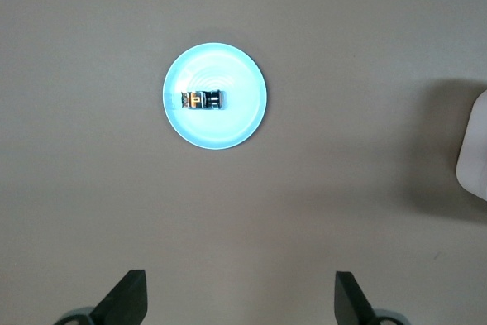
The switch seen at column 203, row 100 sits 448 millimetres from the gripper's fingertips.
